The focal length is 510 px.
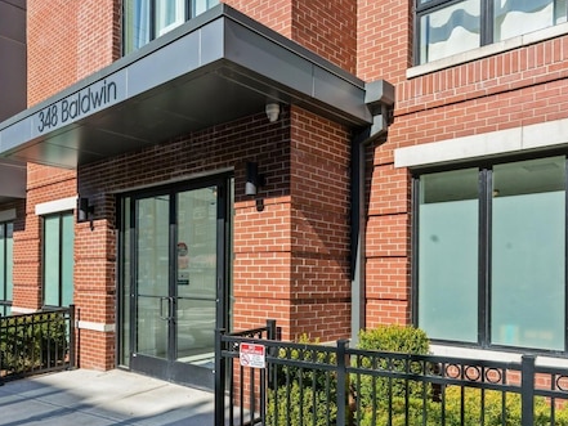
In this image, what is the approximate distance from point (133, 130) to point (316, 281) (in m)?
2.88

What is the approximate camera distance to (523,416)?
3345 millimetres

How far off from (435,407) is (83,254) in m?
6.19

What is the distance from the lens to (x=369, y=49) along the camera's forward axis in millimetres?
6186

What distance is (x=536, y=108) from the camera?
490cm

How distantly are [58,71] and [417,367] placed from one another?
850cm

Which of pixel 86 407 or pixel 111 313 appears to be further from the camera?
pixel 111 313

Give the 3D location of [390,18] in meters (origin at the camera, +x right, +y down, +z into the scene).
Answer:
(1.24, -2.26, 5.98)

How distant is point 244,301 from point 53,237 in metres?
5.78

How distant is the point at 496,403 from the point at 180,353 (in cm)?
416

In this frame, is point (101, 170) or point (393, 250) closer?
point (393, 250)

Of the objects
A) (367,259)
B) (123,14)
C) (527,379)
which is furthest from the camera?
(123,14)

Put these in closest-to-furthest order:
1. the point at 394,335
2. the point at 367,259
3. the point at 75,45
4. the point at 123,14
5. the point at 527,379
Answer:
the point at 527,379 → the point at 394,335 → the point at 367,259 → the point at 123,14 → the point at 75,45

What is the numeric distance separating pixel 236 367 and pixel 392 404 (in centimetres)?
200

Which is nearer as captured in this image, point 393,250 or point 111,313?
point 393,250

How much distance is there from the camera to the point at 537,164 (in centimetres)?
502

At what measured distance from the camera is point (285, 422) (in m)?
4.69

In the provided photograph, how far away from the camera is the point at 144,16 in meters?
7.40

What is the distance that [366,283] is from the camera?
5.93 meters

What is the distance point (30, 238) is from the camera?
10203 millimetres

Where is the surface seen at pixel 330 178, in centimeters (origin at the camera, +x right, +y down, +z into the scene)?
(51, -39, 572)

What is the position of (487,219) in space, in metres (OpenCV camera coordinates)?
(2.07, 0.07, 5.26)

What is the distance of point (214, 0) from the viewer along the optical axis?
251 inches
